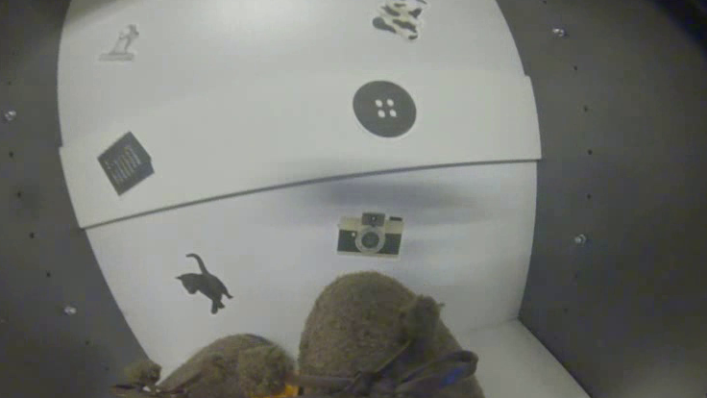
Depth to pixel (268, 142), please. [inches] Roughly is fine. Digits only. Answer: 7
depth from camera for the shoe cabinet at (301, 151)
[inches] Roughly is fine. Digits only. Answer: 8
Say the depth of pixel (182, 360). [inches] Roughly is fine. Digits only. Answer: 8
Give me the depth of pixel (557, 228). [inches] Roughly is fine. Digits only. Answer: 8
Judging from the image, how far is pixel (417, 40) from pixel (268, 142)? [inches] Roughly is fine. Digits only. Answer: 5
